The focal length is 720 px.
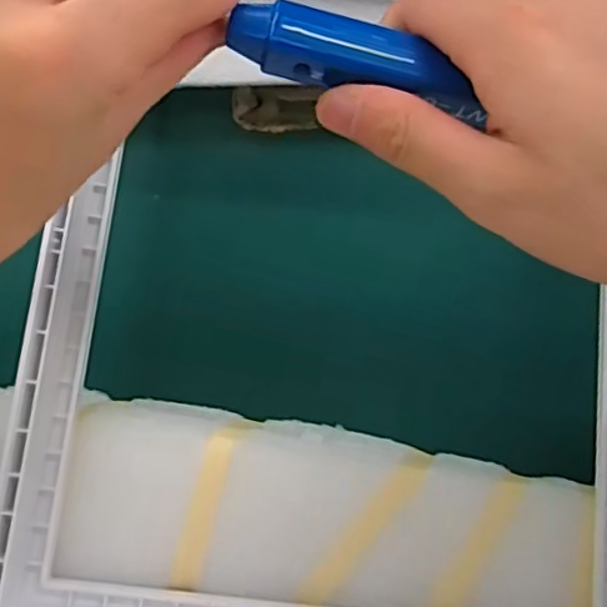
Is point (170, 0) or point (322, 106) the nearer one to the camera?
point (170, 0)

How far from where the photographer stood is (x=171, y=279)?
1.265 feet

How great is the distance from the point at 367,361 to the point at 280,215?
0.298 ft

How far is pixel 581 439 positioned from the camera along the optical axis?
335 millimetres

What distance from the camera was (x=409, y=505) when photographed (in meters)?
0.334

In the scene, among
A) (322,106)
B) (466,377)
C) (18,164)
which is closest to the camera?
(18,164)

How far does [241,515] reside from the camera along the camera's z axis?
1.102 ft

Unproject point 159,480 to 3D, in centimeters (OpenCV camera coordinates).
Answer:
(-6.4, 7.7, 34.0)

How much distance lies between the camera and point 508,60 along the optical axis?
0.589 feet

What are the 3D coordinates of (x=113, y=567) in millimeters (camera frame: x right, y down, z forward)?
(-82, 112, 336)

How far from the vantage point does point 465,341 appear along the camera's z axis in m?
0.370

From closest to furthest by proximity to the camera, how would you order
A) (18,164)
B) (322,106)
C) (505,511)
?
1. (18,164)
2. (322,106)
3. (505,511)

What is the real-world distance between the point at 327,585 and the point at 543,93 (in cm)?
23.9

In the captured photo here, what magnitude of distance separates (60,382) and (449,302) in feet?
0.625

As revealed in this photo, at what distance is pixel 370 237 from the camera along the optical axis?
383mm

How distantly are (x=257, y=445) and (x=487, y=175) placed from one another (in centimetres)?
19.7

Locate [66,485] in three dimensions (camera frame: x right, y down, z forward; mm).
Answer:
(-104, 78, 338)

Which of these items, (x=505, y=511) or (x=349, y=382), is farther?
(x=349, y=382)

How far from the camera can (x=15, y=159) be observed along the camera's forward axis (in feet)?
0.544

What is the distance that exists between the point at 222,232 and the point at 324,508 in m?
0.148

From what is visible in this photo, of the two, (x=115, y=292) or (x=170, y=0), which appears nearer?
(x=170, y=0)

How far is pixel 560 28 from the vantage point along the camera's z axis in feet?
0.576

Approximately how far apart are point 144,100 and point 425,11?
8.7cm
